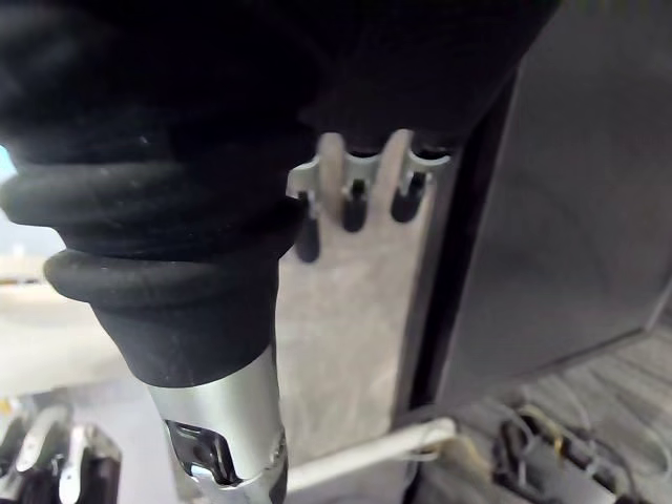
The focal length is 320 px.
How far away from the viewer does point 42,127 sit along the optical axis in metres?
0.042

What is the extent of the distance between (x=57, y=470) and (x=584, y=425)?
0.759 metres

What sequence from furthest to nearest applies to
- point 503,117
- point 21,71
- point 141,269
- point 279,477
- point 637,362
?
1. point 637,362
2. point 503,117
3. point 279,477
4. point 141,269
5. point 21,71

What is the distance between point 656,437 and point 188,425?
2.322 ft

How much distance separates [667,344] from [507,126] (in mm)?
507

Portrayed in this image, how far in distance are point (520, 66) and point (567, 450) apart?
2.350 ft

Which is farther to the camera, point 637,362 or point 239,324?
point 637,362

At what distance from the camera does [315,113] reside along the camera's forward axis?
0.062m

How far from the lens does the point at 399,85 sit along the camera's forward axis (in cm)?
6.3

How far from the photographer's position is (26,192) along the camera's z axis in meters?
0.050

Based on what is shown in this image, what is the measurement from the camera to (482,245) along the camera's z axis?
8.91 inches

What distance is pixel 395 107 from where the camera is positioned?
2.73 inches

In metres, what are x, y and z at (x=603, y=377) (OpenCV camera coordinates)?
(0.470, 0.195, 0.532)

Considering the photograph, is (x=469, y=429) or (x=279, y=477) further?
(x=469, y=429)

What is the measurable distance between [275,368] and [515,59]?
93 millimetres

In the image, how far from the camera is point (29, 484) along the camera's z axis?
17.4 centimetres

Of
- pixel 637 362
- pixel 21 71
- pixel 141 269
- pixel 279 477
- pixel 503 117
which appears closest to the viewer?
pixel 21 71

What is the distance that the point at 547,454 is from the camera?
0.612 metres

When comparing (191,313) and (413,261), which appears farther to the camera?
(413,261)

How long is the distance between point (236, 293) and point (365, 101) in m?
0.048

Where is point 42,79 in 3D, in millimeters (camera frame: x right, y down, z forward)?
(-34, -22, 37)

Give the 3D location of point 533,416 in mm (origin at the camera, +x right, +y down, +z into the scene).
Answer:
(428, 319, 652)

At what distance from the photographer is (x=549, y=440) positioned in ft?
2.035
